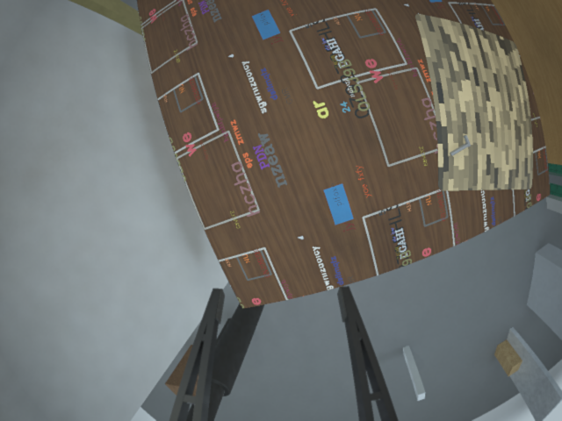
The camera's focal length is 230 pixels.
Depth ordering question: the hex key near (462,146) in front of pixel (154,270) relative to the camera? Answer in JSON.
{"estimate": true}
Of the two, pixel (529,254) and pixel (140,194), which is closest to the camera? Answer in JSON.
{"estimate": "pixel (140,194)"}
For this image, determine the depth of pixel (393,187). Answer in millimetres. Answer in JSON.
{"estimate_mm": 287}
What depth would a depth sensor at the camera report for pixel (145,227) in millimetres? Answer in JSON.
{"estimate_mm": 343}
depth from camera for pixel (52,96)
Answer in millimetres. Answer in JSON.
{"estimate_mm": 184}
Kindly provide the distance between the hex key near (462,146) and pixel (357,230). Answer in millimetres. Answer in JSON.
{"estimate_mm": 204}
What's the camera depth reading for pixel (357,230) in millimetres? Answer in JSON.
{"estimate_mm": 310}
